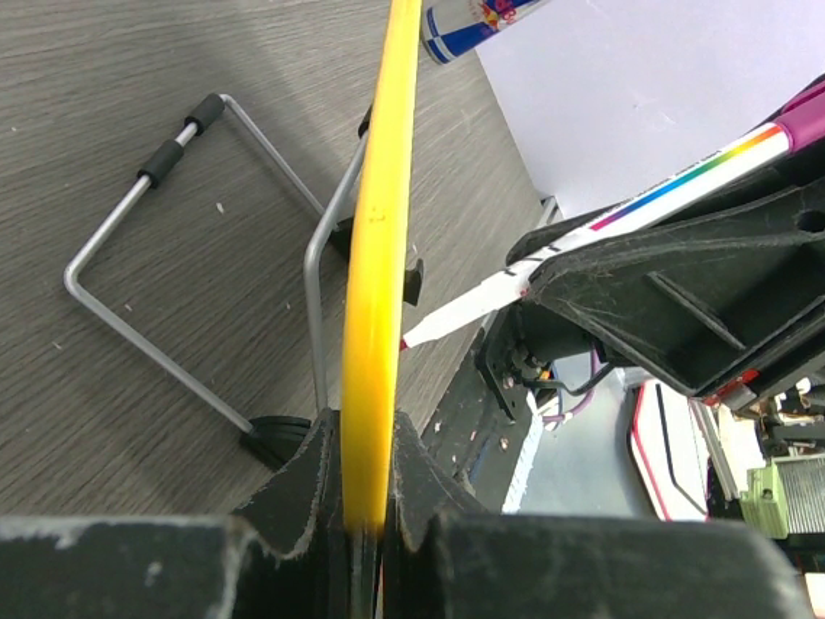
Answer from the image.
the marker at 803,122 L/R = right
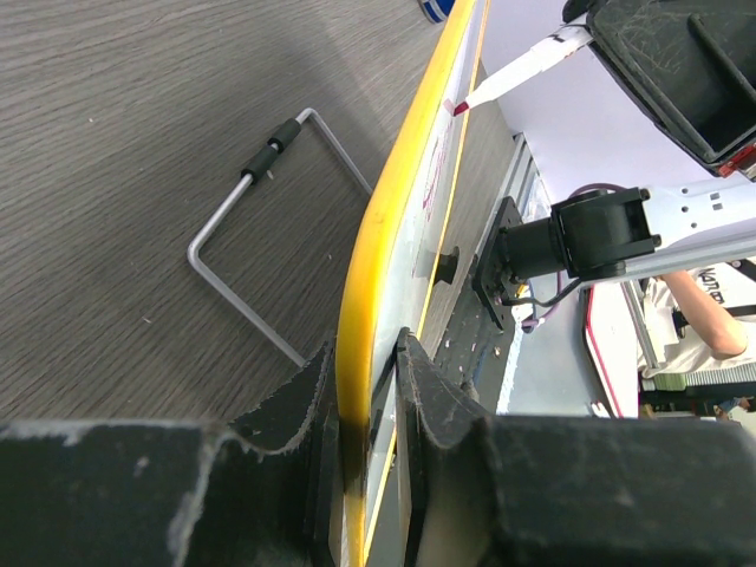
the marker at 573,36 L/R = right
